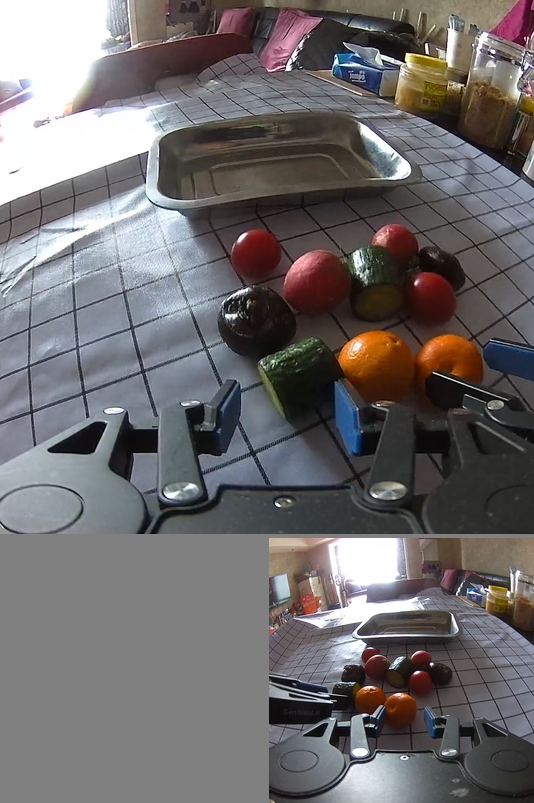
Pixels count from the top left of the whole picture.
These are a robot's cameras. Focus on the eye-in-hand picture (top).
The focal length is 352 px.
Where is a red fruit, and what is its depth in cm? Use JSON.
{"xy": [315, 280], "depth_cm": 19.7}
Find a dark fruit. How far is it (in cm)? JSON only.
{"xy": [255, 318], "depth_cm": 18.9}
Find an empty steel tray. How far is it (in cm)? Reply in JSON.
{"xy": [283, 197], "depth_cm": 28.1}
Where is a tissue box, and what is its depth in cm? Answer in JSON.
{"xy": [359, 72], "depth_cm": 57.1}
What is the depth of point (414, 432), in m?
0.082
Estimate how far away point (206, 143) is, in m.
0.360
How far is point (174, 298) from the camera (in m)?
0.231
